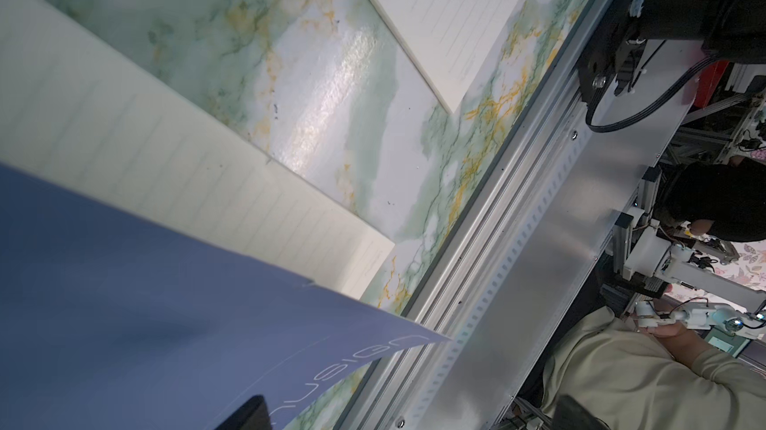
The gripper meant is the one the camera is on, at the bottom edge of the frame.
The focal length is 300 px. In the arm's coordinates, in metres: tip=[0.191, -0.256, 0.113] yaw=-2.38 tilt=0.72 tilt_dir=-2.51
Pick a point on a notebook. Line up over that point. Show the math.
Notebook: pixel (70, 115)
Going straight down, the gripper lands at: (284, 270)
Offset right in the picture ≈ -0.049 m
Offset up in the picture ≈ 0.078 m
Picture right, in the arm's axes = (cos(yaw), sin(yaw)) = (cos(-2.38), sin(-2.38)) = (-0.724, -0.690)
Picture up, in the arm's axes = (-sin(yaw), cos(yaw)) = (0.690, -0.724)
Move = offset right × picture right + offset up × picture up = -0.049 × (-0.724, -0.690) + 0.078 × (0.690, -0.724) = (0.089, -0.023) m
Target = tip + move = (0.191, -0.256) + (0.089, -0.023) = (0.280, -0.279) m
Length of the move = √(0.089² + (-0.023)²) = 0.092 m
Lined up before moving (within 0.02 m)? 0.092 ≥ 0.02, so no
